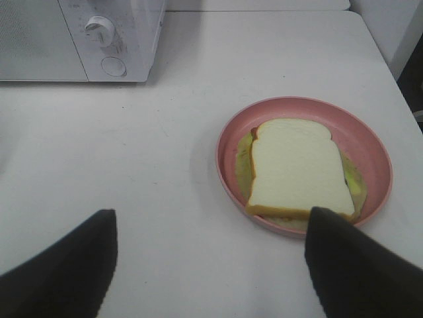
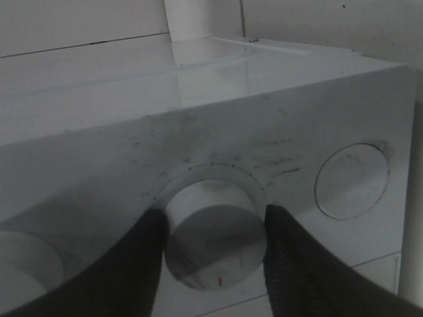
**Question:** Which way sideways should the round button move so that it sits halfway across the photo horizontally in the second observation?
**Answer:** left

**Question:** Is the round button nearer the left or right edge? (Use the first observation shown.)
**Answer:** left

